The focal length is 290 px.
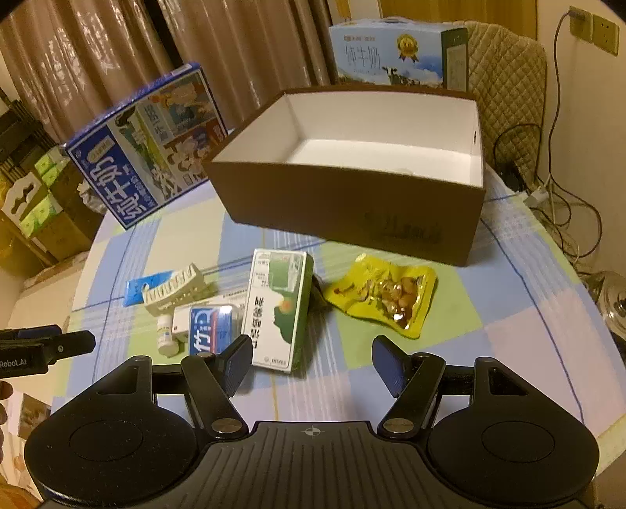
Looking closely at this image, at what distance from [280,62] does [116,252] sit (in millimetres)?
1319

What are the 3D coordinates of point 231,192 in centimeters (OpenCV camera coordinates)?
(-11.1, -10.8, 38.3)

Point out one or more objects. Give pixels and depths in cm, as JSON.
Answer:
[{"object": "open brown box", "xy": [353, 203], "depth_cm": 30.8}, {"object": "yellow snack packet", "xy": [385, 300], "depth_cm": 30.3}, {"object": "green carton", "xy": [277, 309], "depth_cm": 27.5}, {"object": "paler milk box", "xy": [391, 53], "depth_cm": 44.2}]

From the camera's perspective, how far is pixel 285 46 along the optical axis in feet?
3.750

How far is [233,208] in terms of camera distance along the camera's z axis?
41.5 centimetres

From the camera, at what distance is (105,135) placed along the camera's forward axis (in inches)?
14.61

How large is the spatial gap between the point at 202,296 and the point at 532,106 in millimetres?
976

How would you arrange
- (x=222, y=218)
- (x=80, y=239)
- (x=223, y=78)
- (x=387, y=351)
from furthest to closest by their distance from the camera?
(x=223, y=78)
(x=80, y=239)
(x=222, y=218)
(x=387, y=351)

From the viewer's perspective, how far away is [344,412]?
251mm

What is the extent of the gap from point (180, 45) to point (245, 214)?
135.7cm

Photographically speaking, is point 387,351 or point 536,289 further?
point 536,289

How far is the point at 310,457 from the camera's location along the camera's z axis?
48 millimetres

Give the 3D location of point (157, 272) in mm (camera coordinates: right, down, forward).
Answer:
(-250, 2, 427)

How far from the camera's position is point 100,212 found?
40.17 inches

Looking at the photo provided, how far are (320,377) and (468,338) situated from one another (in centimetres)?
15.7

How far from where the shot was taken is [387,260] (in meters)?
0.347

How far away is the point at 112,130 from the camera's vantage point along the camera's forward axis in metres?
0.373

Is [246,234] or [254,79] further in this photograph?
[254,79]
